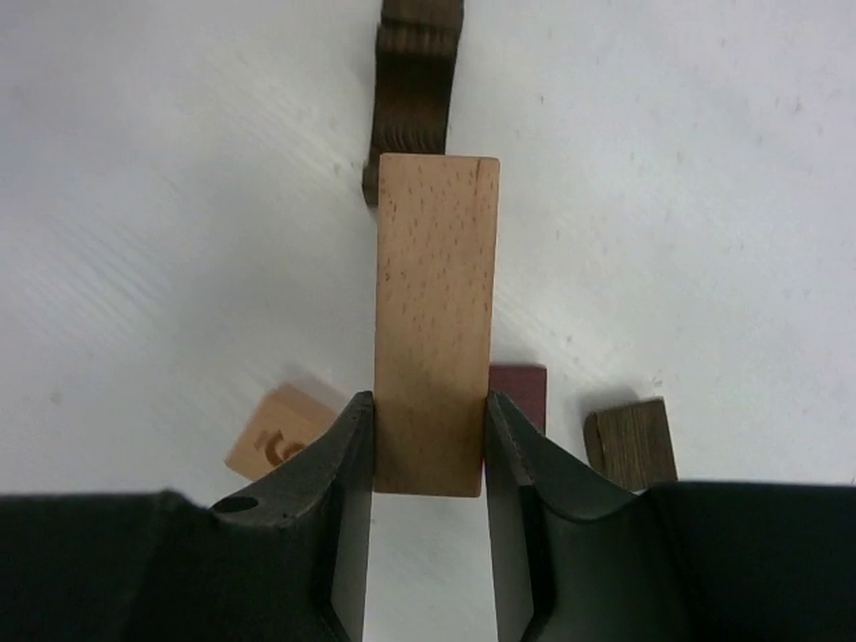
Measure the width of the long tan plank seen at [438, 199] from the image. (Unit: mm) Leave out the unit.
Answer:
28
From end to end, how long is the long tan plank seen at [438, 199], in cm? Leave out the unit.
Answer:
8.6
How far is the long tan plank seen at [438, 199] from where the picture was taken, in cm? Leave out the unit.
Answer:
12.5
